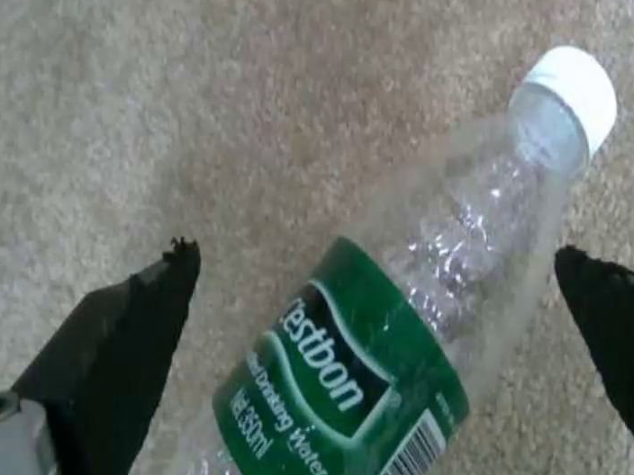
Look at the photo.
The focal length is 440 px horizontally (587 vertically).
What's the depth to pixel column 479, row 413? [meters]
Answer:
approximately 0.159 meters
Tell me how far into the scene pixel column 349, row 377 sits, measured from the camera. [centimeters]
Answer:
approximately 10.5 centimeters
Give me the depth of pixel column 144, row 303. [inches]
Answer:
approximately 3.9 inches
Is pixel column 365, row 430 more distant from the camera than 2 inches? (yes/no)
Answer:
yes
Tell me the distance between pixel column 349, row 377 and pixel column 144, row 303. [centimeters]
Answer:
approximately 4.8 centimeters
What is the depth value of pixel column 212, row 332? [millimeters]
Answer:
approximately 177 millimeters
